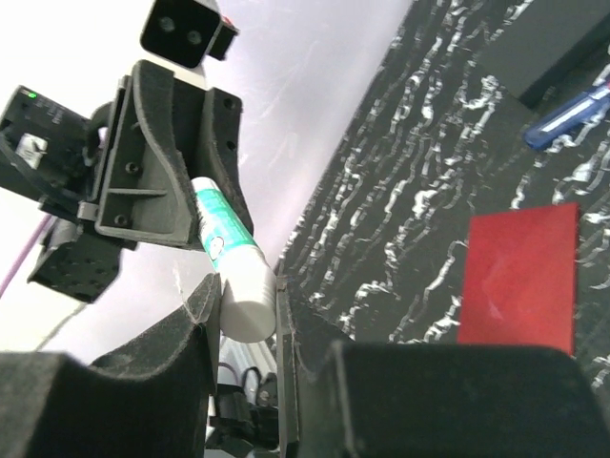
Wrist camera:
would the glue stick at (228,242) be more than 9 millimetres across yes
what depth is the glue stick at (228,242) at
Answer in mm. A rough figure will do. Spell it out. one hundred sixty-one millimetres
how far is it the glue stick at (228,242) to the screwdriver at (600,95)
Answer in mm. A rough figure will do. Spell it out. four hundred seventeen millimetres
